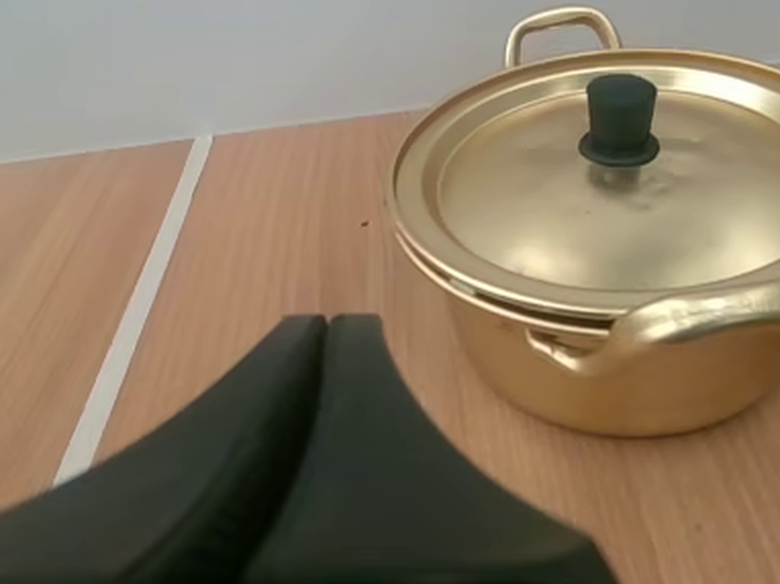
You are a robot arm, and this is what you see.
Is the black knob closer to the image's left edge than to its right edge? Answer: no
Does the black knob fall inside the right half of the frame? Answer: yes
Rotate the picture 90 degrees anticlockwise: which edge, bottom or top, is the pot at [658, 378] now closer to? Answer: top
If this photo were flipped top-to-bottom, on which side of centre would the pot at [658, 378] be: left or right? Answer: right
